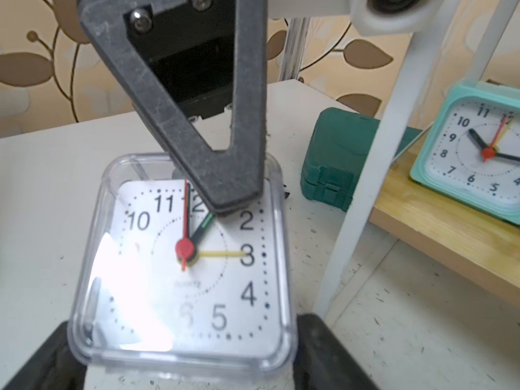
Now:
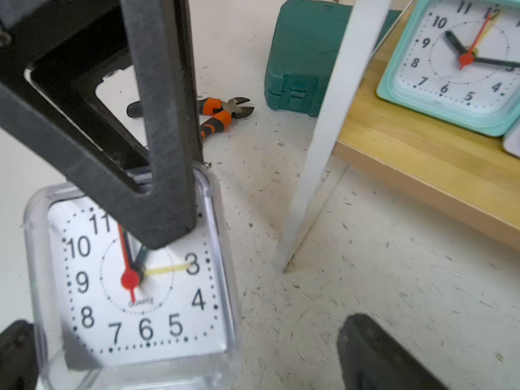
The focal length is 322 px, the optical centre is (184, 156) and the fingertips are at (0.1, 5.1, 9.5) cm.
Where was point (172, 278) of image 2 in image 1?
[224, 265]
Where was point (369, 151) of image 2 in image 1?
[404, 219]
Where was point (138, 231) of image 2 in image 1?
[207, 186]
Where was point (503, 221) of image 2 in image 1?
out of view
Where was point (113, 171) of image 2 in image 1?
[197, 132]
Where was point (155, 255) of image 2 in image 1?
[210, 238]
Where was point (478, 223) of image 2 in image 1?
[515, 299]
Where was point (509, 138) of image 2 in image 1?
out of view
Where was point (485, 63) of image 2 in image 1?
[505, 158]
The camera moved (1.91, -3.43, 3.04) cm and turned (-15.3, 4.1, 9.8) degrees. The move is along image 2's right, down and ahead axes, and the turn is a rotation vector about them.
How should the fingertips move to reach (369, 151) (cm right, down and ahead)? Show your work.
Match in image 1: (404, 219)
Lens distortion: small
Without the rotation = (404, 219) rotated by (15.3, -4.1, -9.8) degrees = (371, 97)
Parallax in y = 97 - 151 = -54 px
Pixels from centre = 97 - 156 = -59 px
Depth = (focal length * move down - pixels from centre * move ahead) / parallax = (322 * (-3.43) - (-59) * 3.04) / (-54) = (-1104.46 - (-179.36)) / (-54) = -925.1 / (-54) = 17.1 cm
Right of the camera = (x - centre x) * depth / focal length = (369 - 184) * 17.1 / 322 = 9.8 cm
Down from the camera = (y - centre y) * depth / focal length = (151 - 156) * 17.1 / 322 = -0.3 cm
Offset = (right, down, depth) - fingertips = (9.8, -0.3, 17.1) - (0.1, 5.1, 9.5) = (9.7, -5.4, 7.6) cm
Between the fingers? no
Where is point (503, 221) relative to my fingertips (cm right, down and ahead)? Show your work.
Match in image 1: out of view, so can't triangulate
Estimated depth: about 13.4 cm
Right of the camera = (x - centre x) * depth / focal length = (503 - 184) * 13.4 / 322 = 13.3 cm
Down from the camera = (y - centre y) * depth / focal length = (221 - 156) * 13.4 / 322 = 2.7 cm
Offset = (right, down, depth) - fingertips = (13.3, 2.7, 13.4) - (0.1, 5.1, 9.5) = (13.2, -2.4, 3.9) cm
Between the fingers? no
